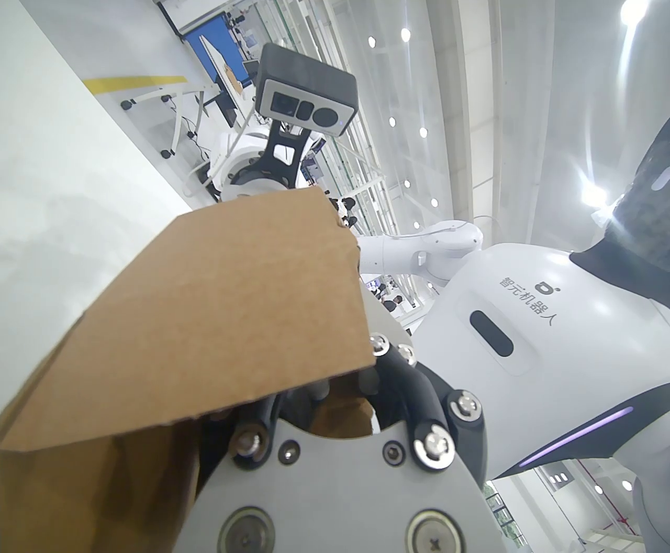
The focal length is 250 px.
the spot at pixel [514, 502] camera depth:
141.2 inches.
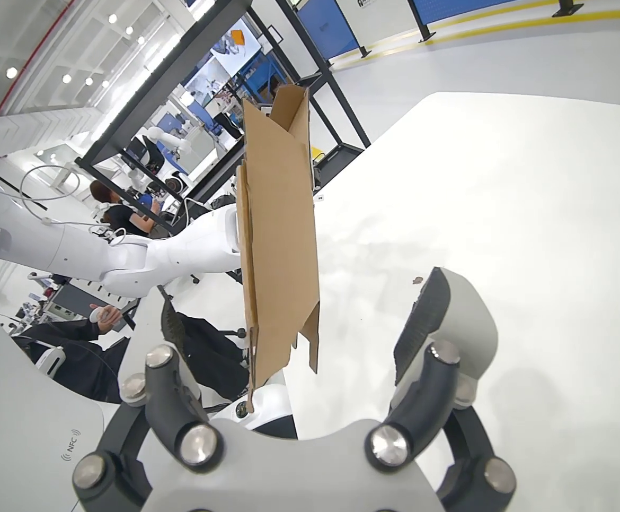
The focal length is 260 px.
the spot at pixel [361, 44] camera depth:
125.9 inches.
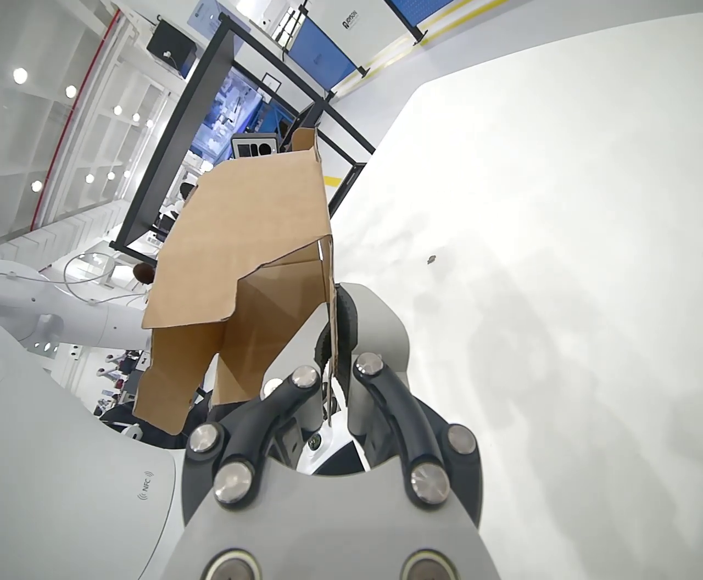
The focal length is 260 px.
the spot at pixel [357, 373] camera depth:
3.1 inches.
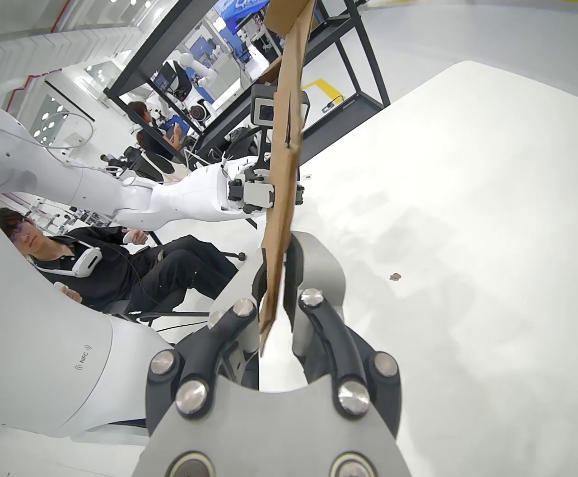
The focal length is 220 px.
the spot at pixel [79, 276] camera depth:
33.8 inches.
